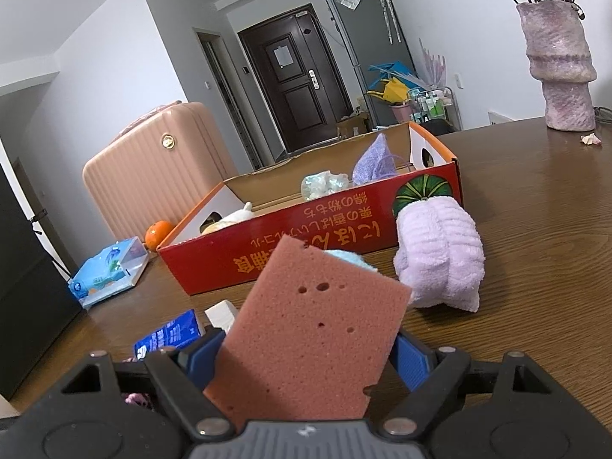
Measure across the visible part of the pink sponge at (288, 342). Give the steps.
True size ≈ 6.2 cm
Endpoints: (234, 321), (379, 379)
Size in pixels = √((379 − 234)² + (379 − 321)²) = 156 px
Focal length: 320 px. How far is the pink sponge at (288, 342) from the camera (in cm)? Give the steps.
Depth = focal length × true size ÷ size in pixels = 320 × 6.2 ÷ 156 = 12.7 cm
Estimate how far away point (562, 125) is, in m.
0.386
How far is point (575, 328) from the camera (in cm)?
14.6
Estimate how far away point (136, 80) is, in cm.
227.7
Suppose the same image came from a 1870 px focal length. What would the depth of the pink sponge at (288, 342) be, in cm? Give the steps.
Depth = focal length × true size ÷ size in pixels = 1870 × 6.2 ÷ 156 = 74.3 cm
